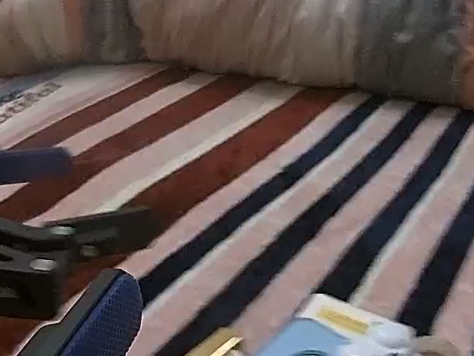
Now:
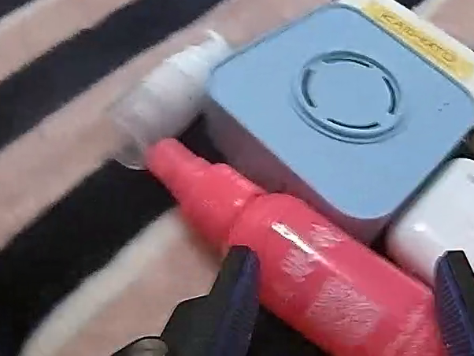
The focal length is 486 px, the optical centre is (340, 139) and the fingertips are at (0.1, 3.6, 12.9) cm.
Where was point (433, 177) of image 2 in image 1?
out of view
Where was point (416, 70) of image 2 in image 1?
[348, 350]
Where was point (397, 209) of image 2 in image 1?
out of view
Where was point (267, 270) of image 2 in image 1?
out of view
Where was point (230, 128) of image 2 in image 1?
out of view
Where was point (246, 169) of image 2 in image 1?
out of view
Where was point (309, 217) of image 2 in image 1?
out of view
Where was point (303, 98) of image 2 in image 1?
out of view
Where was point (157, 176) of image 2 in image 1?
out of view
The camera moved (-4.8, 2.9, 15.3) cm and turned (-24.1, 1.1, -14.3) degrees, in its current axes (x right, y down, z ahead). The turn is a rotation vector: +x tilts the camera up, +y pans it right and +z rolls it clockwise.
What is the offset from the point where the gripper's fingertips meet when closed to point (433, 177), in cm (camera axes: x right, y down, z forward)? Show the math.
Match in image 1: out of view, so can't triangulate
Estimated depth ~ 16.3 cm
Right of the camera = (x - centre x) * depth / focal length = (433 - 340) * 16.3 / 486 = 3.1 cm
Down from the camera = (y - centre y) * depth / focal length = (177 - 139) * 16.3 / 486 = 1.3 cm
Offset = (right, down, depth) - fingertips = (3.1, 1.3, 16.3) - (0.1, 3.6, 12.9) = (3.0, -2.3, 3.4) cm
Would the fingertips close on that exact spot? no
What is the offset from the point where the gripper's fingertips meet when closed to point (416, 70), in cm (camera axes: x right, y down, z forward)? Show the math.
Match in image 1: (348, 350)
Lens distortion: large, but it mostly cancels out here
Without the rotation = (348, 350) rotated by (24.1, -1.1, 14.3) degrees = (315, 130)
Parallax in x = 315 - 416 = -101 px
Pixels from centre = 315 - 340 = -25 px
Depth = (focal length * move right - pixels from centre * move ahead) / parallax = (486 * (-4.8) - (-25) * 15.3) / (-101) = (-2332.8 - (-382.5)) / (-101) = -1950.3 / (-101) = 19.3 cm
Right of the camera = (x - centre x) * depth / focal length = (416 - 340) * 19.3 / 486 = 3.0 cm
Down from the camera = (y - centre y) * depth / focal length = (70 - 139) * 19.3 / 486 = -2.7 cm
Offset = (right, down, depth) - fingertips = (3.0, -2.7, 19.3) - (0.1, 3.6, 12.9) = (2.9, -6.3, 6.4) cm
Would the fingertips close on that exact spot? no
